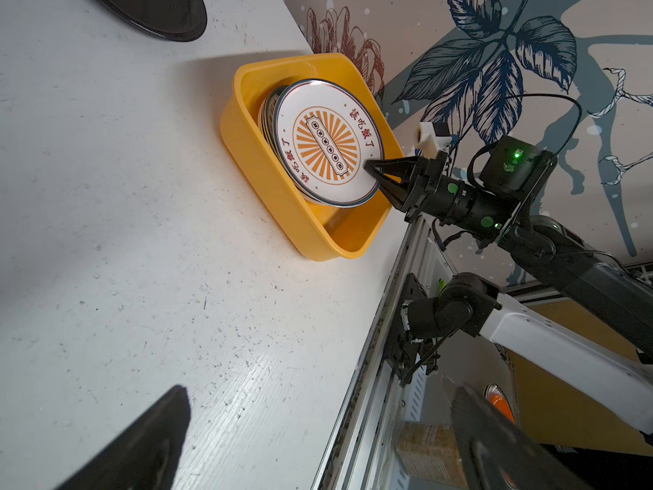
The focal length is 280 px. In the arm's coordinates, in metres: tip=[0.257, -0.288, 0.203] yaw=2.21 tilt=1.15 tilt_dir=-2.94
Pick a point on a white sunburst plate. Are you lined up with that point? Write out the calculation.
White sunburst plate: pixel (326, 140)
Going straight down, the gripper lands at: (152, 403)
Offset right in the picture ≈ 0.134 m
Offset up in the picture ≈ 0.316 m
Picture right, in the arm's axes = (cos(yaw), sin(yaw)) = (cos(2.21), sin(2.21)) = (-0.597, 0.803)
Picture up, in the arm's axes = (-sin(yaw), cos(yaw)) = (-0.803, -0.597)
Move = offset right × picture right + offset up × picture up = 0.134 × (-0.597, 0.803) + 0.316 × (-0.803, -0.597) = (-0.334, -0.081) m
New position = tip + move = (0.257, -0.288) + (-0.334, -0.081) = (-0.077, -0.369) m
Length of the move = √((-0.334)² + (-0.081)²) = 0.344 m
Lined up (within 0.02 m)? 0.344 ≥ 0.02, so no
